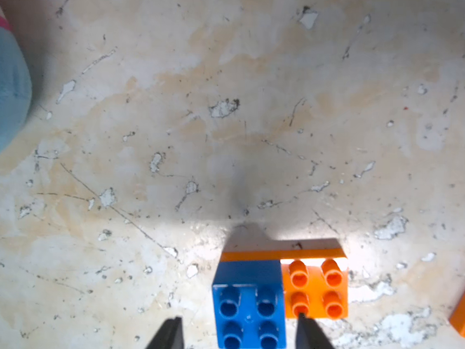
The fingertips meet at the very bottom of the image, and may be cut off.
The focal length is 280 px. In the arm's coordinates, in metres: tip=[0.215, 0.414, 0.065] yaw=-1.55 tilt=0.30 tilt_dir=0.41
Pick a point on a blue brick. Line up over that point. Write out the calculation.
Blue brick: pixel (258, 313)
Spot straight below the gripper: (234, 306)
Offset right in the image ≈ 0.010 m
Offset up in the image ≈ -0.002 m
Image right, in the arm's axes = (cos(yaw), sin(yaw)) = (cos(-1.55), sin(-1.55)) = (0.021, -1.000)
Image up, in the arm's axes = (-sin(yaw), cos(yaw)) = (1.000, 0.021)
Move = offset right * image right + offset up * image up = 0.010 * (0.021, -1.000) + (-0.002) * (1.000, 0.021) = (-0.002, -0.010) m
Target = tip + move = (0.215, 0.414) + (-0.002, -0.010) = (0.213, 0.404) m
Length of the move = sqrt((-0.002)^2 + (-0.010)^2) = 0.010 m
Already lined up (within 0.02 m)? 0.010 < 0.02, so yes
